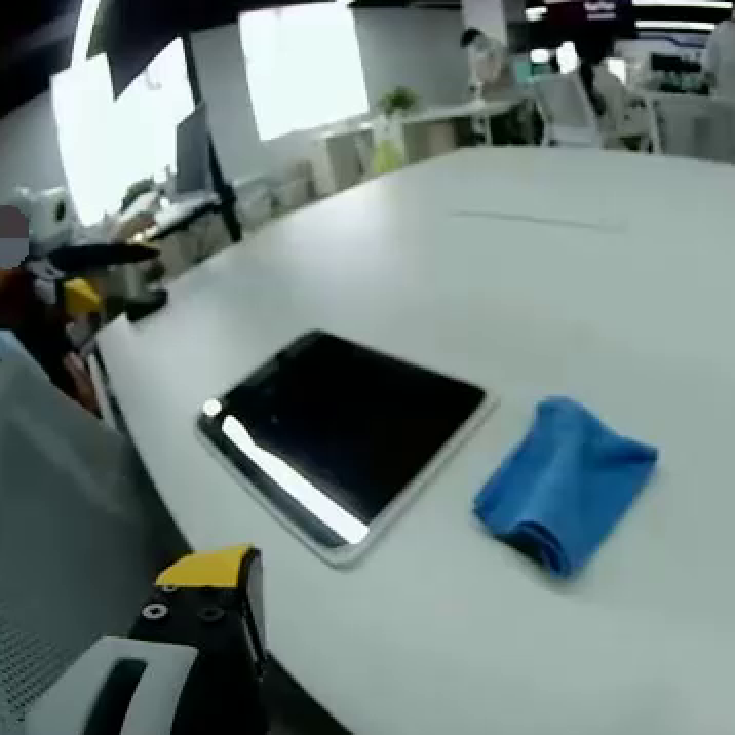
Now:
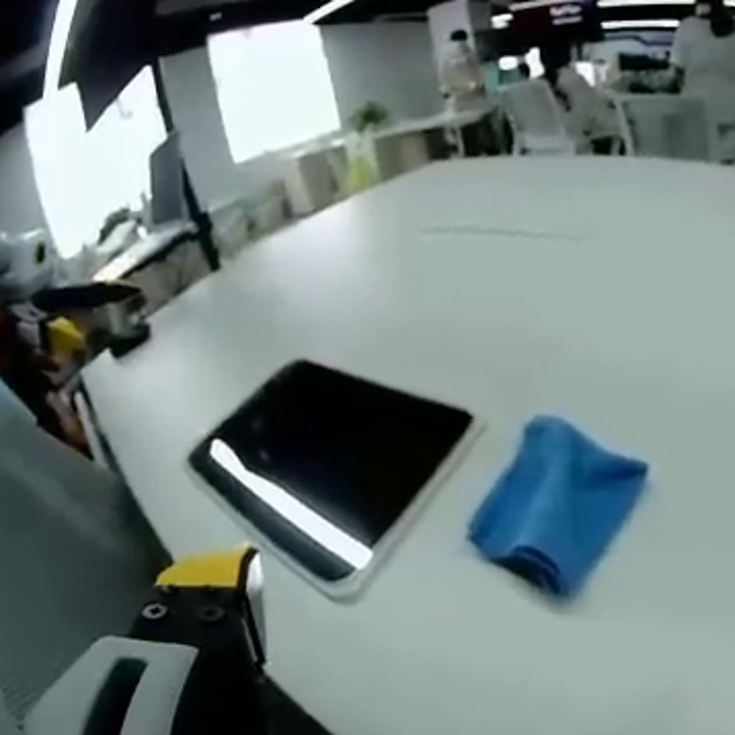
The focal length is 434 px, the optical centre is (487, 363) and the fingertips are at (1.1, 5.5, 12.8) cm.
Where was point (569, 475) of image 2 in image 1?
[579, 456]
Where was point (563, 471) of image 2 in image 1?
[574, 451]
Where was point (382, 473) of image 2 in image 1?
[390, 445]
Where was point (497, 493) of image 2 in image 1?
[505, 470]
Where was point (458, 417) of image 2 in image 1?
[471, 393]
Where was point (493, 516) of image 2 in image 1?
[499, 491]
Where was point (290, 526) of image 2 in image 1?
[293, 497]
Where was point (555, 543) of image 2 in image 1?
[560, 520]
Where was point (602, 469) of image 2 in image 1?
[613, 452]
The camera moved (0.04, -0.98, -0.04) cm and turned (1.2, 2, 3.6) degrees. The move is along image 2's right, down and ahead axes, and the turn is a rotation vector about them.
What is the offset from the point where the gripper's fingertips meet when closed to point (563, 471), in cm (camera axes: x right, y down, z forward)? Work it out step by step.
Match in image 1: (574, 451)
Lens distortion: too large to triangulate
Estimated depth ≈ 23.6 cm
Right of the camera ≈ 4.3 cm
Down from the camera ≈ 6.1 cm
From the fingertips = (right, down, depth) - fingertips = (4.3, 6.1, 23.6) - (1.1, 5.5, 12.8) = (3.2, 0.6, 10.8) cm
Would the fingertips close on that exact spot? no
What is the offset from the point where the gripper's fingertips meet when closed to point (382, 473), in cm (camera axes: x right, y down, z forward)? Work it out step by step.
Match in image 1: (390, 445)
Lens distortion: too large to triangulate
Estimated depth ≈ 27.6 cm
Right of the camera ≈ -6.9 cm
Down from the camera ≈ 7.3 cm
From the fingertips = (right, down, depth) - fingertips = (-6.9, 7.3, 27.6) - (1.1, 5.5, 12.8) = (-8.0, 1.8, 14.8) cm
Would the fingertips close on that exact spot? no
